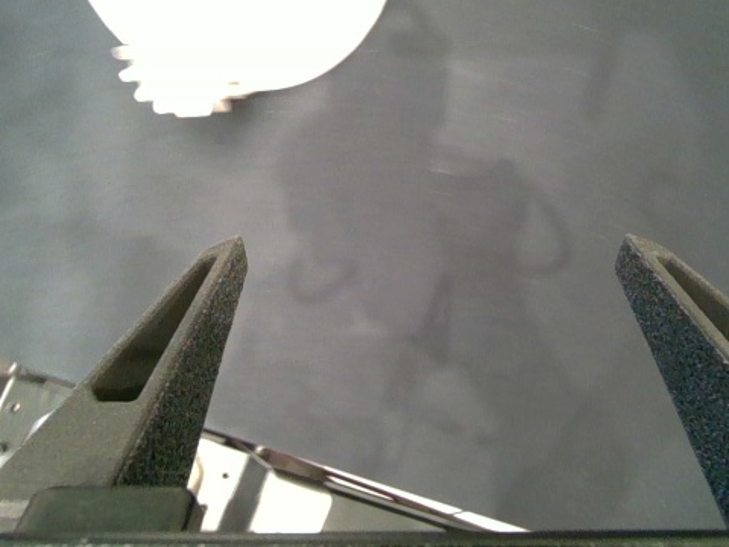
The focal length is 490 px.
Operator: What is the distance between the camera and pixel <161, 318>?
Robot: about 0.097 m
Operator: In this photo, does pixel <611, 210> lie less than 0.6 m from the point the shot was taken from? True or false?
Robot: true
Operator: Say whether the white disc at pixel <236, 31> sits closer to the lens than pixel <70, 218> does. True or false?
Robot: true
Operator: How far away from the viewer does pixel <255, 520> sit?
Robot: about 0.422 m
Operator: Depth estimate for pixel <166, 199>, please.
Robot: about 0.281 m
Operator: What's the distance to pixel <451, 368> from the camera position?
Robot: about 0.317 m
Operator: So how far is the white disc at pixel <236, 31> from pixel <255, 520>?
Robot: about 0.376 m
